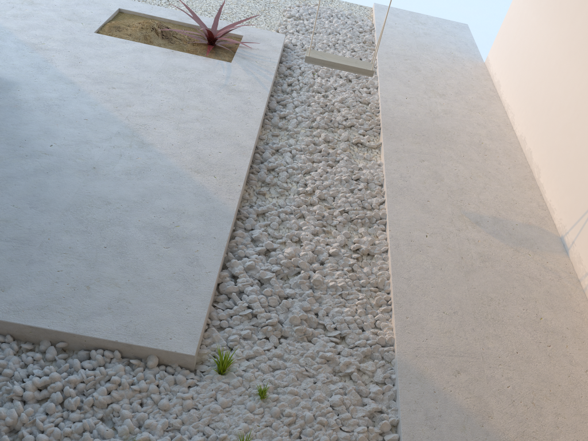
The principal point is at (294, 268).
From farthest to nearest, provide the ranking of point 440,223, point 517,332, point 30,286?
1. point 440,223
2. point 517,332
3. point 30,286

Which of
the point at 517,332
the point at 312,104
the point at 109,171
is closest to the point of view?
the point at 517,332

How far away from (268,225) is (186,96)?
1.20 m

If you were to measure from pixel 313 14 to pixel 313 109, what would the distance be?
1.97 meters

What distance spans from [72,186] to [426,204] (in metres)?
1.96

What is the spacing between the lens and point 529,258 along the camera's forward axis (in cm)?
285

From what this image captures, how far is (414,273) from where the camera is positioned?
8.48 ft

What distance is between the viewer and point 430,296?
249 centimetres

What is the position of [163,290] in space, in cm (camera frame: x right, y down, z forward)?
(-55, 9, 214)

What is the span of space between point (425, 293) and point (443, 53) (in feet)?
10.9

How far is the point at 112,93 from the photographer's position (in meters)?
3.17

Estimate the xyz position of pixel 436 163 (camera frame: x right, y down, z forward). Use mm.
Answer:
(952, -704, 3397)

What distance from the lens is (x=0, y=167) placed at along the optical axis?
250cm

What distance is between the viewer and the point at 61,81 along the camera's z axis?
124 inches

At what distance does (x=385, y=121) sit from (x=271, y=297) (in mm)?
1992

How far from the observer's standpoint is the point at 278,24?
4.74 meters

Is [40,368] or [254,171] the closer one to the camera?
[40,368]

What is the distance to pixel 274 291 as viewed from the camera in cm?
234

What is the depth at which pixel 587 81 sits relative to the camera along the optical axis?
121 inches

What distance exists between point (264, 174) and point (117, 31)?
1.87 meters

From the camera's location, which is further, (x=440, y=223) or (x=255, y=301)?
(x=440, y=223)

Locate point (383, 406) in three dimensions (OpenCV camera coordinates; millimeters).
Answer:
(358, 553, 2035)
